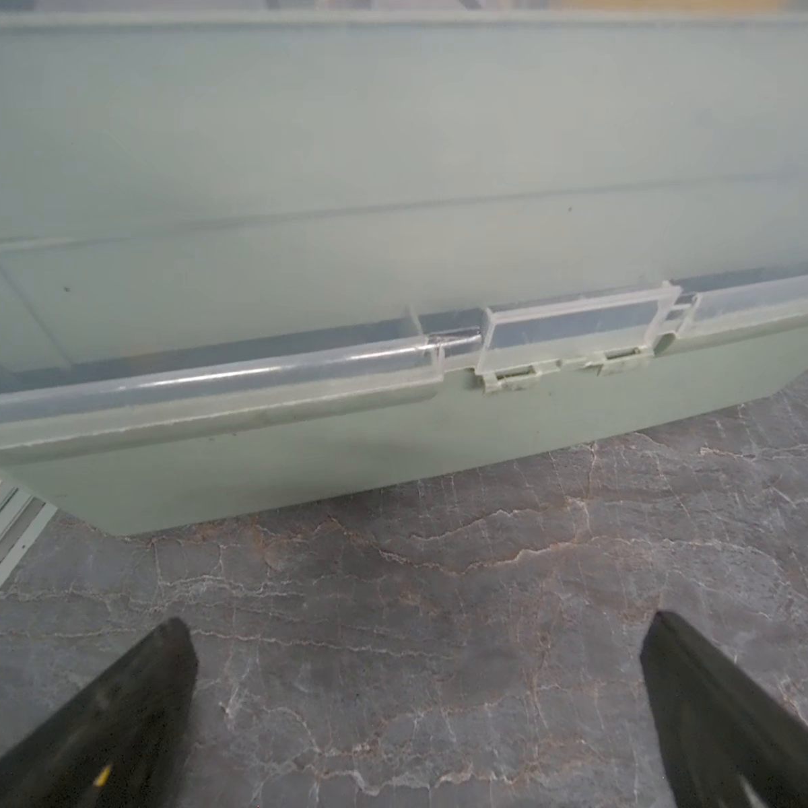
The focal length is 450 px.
the green box at pixel 394,447 fingertip range: 10.7 centimeters
